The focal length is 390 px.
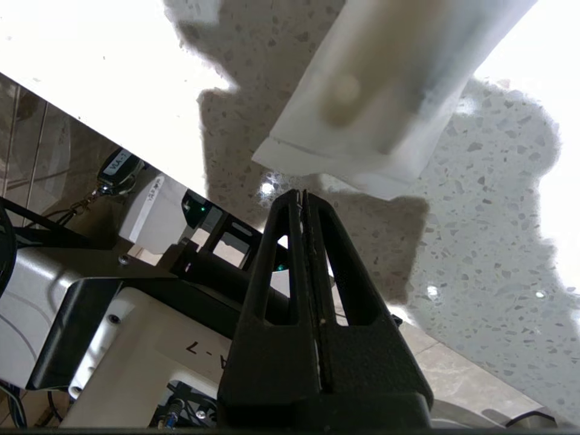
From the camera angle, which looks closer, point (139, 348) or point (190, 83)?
point (190, 83)

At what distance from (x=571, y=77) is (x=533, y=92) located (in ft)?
0.035

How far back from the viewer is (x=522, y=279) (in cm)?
17.2

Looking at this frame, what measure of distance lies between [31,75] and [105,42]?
0.141ft

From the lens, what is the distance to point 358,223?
172 millimetres

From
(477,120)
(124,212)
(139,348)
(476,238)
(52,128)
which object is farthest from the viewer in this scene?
(124,212)

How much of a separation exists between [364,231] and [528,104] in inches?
2.99

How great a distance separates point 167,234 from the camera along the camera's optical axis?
1.047 metres

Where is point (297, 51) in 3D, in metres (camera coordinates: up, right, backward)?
(0.059, 0.002, -0.138)

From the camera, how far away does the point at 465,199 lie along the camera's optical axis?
0.514 feet

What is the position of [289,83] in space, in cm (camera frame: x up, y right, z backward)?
(5.0, 0.0, -14.5)

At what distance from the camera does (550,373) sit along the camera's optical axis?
0.654 feet

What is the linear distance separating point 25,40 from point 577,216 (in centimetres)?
22.8

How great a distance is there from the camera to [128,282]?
32.6cm

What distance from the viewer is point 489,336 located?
194 millimetres

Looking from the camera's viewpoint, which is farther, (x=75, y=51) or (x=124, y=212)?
(x=124, y=212)

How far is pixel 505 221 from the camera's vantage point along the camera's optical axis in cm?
15.9
